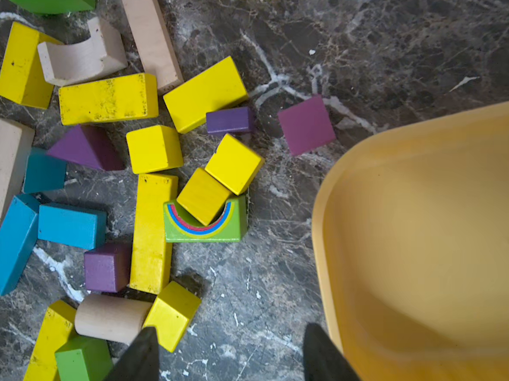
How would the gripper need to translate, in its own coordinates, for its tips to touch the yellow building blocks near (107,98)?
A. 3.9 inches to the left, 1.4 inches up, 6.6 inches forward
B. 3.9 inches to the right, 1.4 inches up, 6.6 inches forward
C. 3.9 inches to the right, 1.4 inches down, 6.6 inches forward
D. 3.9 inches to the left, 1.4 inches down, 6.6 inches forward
A
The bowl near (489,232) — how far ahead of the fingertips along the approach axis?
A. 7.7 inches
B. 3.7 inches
B
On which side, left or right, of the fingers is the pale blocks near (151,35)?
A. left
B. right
A
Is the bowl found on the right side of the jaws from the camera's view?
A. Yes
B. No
A
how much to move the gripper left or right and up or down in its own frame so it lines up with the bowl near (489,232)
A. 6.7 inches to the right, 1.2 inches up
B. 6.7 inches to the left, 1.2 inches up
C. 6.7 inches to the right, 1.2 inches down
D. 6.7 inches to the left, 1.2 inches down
C
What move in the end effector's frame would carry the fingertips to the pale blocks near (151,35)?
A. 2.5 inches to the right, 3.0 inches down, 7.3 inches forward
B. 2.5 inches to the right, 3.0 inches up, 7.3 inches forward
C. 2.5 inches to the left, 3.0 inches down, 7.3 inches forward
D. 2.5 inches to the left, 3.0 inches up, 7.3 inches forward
D
